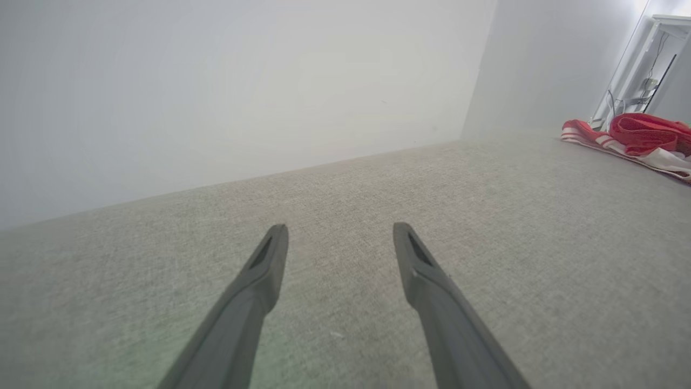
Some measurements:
**Question:** Which is closer: pixel (318, 225), pixel (216, 198)?
**Answer:** pixel (318, 225)

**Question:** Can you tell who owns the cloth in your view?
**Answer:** No, I can't tell that from the photo.

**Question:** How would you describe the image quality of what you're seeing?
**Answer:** The view is evenly lit but hazy and low in contrast, with a slightly soft look.

**Question:** Camera distance of the point at pixel (216, 81)? I need it in inches. Digits only.
**Answer:** 13

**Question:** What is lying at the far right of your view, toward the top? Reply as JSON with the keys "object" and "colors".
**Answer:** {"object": "crumpled cloth", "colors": ["red", "white"]}

**Question:** Estimate how far from the lens the point at pixel (637, 135) is. I need it in inches. Digits only.
**Answer:** 12

